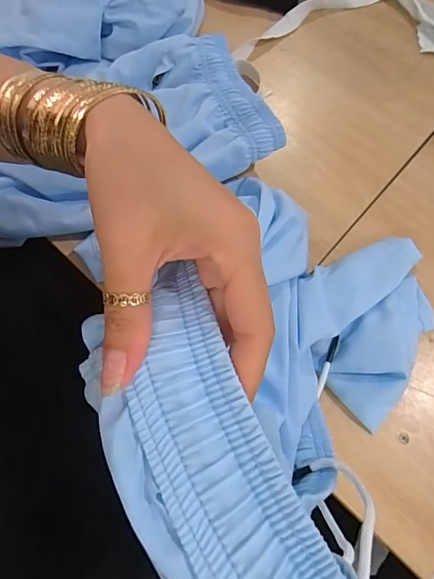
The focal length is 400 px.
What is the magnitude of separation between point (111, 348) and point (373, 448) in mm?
270

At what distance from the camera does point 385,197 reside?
40.8 cm

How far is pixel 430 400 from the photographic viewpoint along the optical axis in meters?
0.347

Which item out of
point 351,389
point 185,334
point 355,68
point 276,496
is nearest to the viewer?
point 276,496

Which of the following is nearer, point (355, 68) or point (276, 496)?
point (276, 496)

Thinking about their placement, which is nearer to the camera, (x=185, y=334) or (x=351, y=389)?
(x=185, y=334)

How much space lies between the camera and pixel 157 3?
1.414 feet

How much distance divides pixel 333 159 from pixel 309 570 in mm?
384

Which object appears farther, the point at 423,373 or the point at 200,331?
the point at 423,373

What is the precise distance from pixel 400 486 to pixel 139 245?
304 millimetres

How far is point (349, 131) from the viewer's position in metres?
0.431

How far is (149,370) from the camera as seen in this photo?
0.164 meters

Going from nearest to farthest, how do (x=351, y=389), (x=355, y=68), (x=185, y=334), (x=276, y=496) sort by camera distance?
(x=276, y=496)
(x=185, y=334)
(x=351, y=389)
(x=355, y=68)

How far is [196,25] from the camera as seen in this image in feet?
1.535

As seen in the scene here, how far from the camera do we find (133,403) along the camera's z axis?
6.43 inches

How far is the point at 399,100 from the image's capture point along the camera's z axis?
0.444 m

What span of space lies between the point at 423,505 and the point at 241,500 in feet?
0.829

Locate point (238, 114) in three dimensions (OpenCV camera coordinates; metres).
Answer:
(0.022, -0.176, 0.379)

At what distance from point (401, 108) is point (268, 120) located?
19.2 cm

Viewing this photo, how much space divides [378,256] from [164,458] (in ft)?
0.928

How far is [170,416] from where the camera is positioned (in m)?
0.160

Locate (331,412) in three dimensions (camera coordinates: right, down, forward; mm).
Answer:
(98, 102, 345)

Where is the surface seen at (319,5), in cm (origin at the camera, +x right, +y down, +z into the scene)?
(13.7, -37.9, 48.4)
